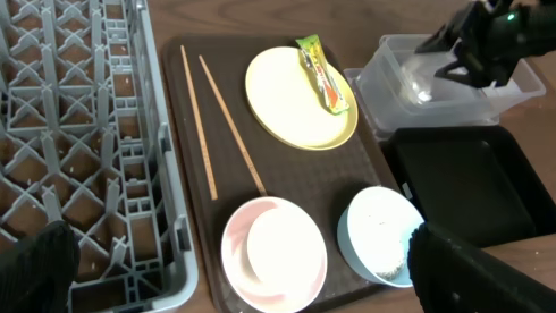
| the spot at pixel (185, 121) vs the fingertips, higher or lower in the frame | higher |
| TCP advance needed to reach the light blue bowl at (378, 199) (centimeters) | 32.0 |
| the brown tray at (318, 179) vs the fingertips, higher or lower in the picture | higher |
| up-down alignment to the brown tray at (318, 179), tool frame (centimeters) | down by 23.4 |
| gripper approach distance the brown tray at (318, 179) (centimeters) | 34.9 |
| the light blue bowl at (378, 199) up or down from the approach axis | down |
